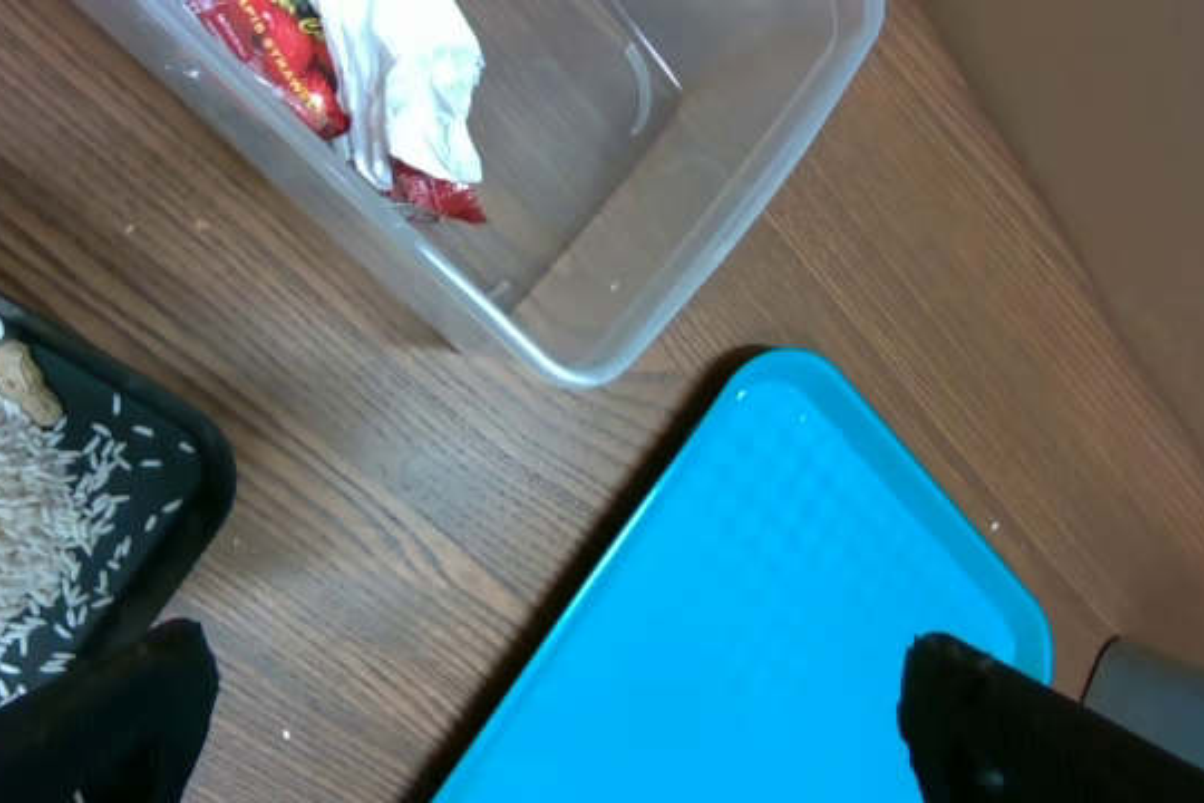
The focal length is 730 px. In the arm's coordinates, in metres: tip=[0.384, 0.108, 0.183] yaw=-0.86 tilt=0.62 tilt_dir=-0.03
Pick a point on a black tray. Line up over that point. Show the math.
Black tray: pixel (90, 378)
Where the gripper would land: (331, 488)
Offset right in the picture ≈ -0.075 m
Offset up in the picture ≈ 0.039 m
Picture right, in the arm's axes = (cos(yaw), sin(yaw)) = (cos(-0.86), sin(-0.86)) = (0.652, -0.758)
Picture up, in the arm's axes = (-sin(yaw), cos(yaw)) = (0.758, 0.652)
Move = offset right * picture right + offset up * picture up = -0.075 * (0.652, -0.758) + 0.039 * (0.758, 0.652) = (-0.019, 0.082) m
Target = tip + move = (0.384, 0.108) + (-0.019, 0.082) = (0.365, 0.190) m
Length of the move = sqrt((-0.019)^2 + 0.082^2) = 0.084 m
Lined up already (within 0.02 m)? 0.084 >= 0.02, so no
